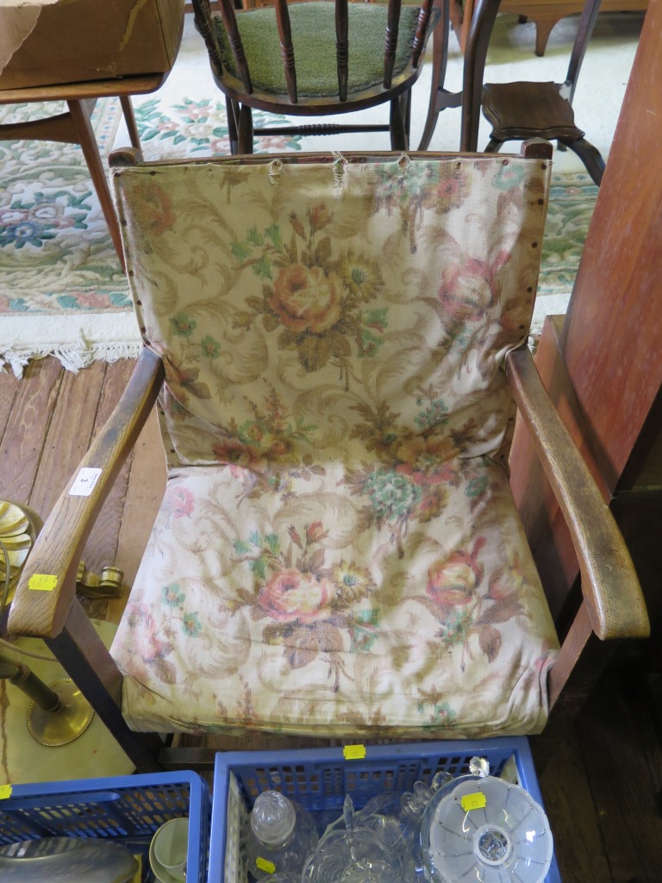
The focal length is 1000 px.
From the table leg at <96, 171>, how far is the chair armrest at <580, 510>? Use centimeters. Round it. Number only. 129
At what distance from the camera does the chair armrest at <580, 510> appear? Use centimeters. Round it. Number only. 101
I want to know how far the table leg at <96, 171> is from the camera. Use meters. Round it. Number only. 1.92
